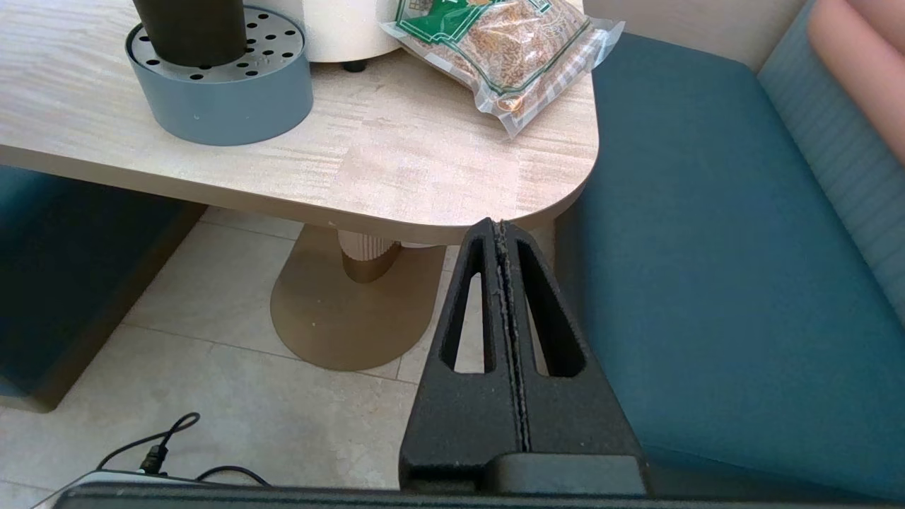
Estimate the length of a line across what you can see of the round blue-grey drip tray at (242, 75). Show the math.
Physical size: about 11.2 cm
Edge pixels: (144, 92), (308, 64)
Size in pixels = sqrt((308 - 144)^2 + (92 - 64)^2) = 166 px
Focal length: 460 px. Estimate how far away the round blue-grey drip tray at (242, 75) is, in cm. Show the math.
Distance from the camera = focal length * physical size / size in pixels = 460 * 11.2 / 166 = 31.0 cm
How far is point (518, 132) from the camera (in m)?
0.39
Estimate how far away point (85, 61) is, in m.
0.37
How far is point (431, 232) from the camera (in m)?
0.31
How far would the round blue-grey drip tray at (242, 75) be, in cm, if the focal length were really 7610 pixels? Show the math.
Distance from the camera = focal length * physical size / size in pixels = 7610 * 11.2 / 166 = 513.4 cm
